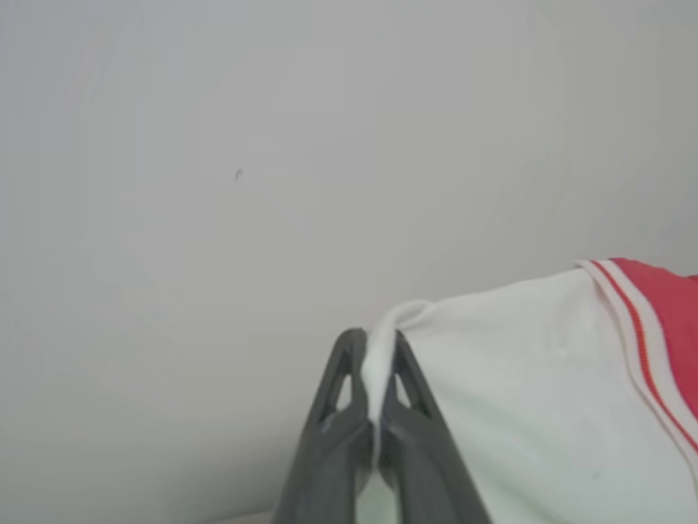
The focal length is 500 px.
What is the distance between the camera and the surface at (239, 330)? Answer in cm. Use a full sentence.
=> The range from the camera to the surface at (239, 330) is 49.8 centimetres.
The surface at (239, 330) and the surface at (615, 164): distance? Answer in cm. Use a full sentence.
=> The surface at (239, 330) and the surface at (615, 164) sit about 38.4 centimetres from each other.
What distance is the surface at (255, 280) from the camera at? Answer in cm. Use a full sentence.
=> The distance between the lens and the surface at (255, 280) is 46.4 centimetres.
i need the depth for the surface at (336, 288)
Answer in cm. Use a full sentence.
=> From the lens, the surface at (336, 288) is about 47.6 centimetres away.
Less than 18 centimetres from the camera: is that where the surface at (615, 164) is?
=> No
Range to the surface at (196, 245)? Answer in cm. Use a full sentence.
=> From the viewpoint of this photo, the surface at (196, 245) is 43.9 centimetres away.
